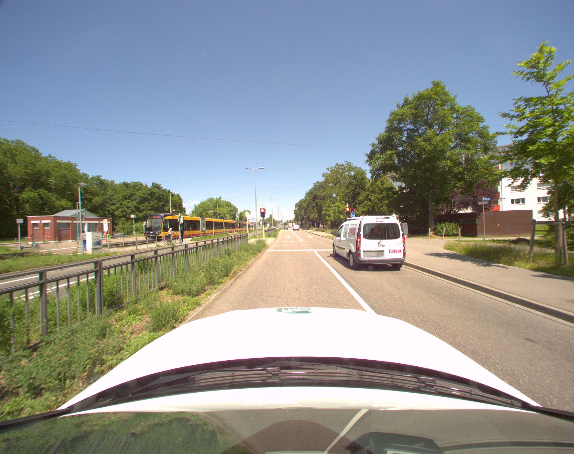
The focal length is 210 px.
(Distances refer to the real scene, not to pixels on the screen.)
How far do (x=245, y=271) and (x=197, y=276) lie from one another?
258cm

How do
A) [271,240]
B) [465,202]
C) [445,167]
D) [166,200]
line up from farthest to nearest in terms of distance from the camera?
[166,200] > [465,202] > [271,240] > [445,167]

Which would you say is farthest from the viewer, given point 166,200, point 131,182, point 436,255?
point 166,200

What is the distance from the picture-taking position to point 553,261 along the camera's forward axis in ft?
19.5

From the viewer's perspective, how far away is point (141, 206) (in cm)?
6555

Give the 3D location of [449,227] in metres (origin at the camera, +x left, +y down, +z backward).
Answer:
(-14.27, 0.16, -19.32)

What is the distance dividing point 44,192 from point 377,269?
72917 mm

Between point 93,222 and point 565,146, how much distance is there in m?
44.4

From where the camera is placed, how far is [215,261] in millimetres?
6984

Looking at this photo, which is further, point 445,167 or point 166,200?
point 166,200

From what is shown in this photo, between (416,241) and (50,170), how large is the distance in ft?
256

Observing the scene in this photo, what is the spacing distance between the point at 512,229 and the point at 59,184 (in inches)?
3283

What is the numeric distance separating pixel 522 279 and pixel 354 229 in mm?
4217

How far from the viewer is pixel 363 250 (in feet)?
23.3

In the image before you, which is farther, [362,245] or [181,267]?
[362,245]

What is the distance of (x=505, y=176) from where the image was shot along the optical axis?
22.8ft

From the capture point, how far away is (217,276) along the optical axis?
17.3ft

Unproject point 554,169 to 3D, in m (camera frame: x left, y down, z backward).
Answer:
(-7.61, -1.61, -6.20)

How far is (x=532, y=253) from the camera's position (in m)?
7.09

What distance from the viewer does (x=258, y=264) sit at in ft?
28.3

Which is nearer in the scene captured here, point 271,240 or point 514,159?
point 514,159

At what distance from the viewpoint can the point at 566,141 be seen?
5547 millimetres

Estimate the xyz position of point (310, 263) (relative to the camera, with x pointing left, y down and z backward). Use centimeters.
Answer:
(-78, 150, -856)
